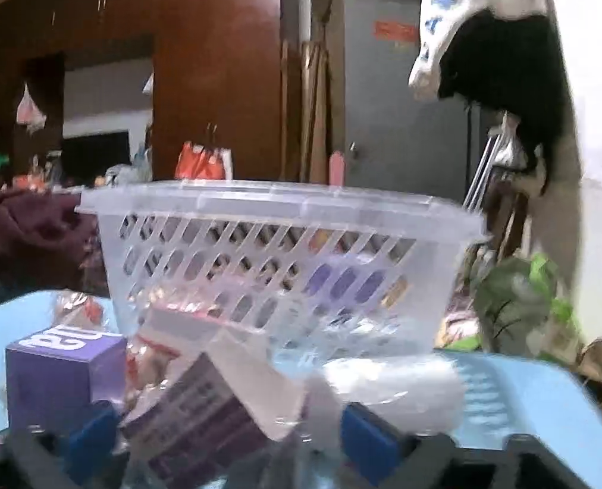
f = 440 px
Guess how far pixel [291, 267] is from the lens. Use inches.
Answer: 10.6 in
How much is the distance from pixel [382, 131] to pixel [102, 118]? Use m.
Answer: 2.051 m
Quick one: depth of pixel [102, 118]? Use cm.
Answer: 305.4 cm
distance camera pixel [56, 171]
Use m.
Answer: 2.949 m
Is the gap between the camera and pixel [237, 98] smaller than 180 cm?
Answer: no
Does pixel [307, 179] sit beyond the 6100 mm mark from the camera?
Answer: no
